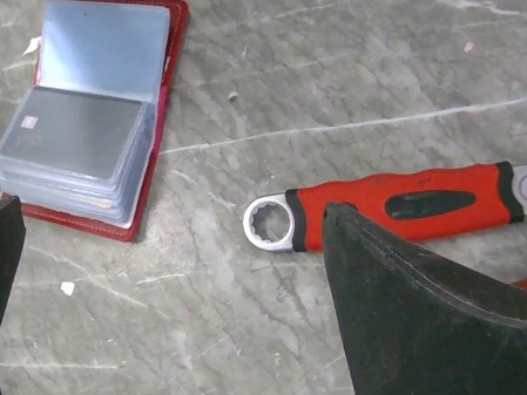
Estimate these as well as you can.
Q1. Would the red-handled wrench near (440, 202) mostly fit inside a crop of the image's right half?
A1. yes

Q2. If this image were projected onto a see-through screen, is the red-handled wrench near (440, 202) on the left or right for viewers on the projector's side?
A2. right

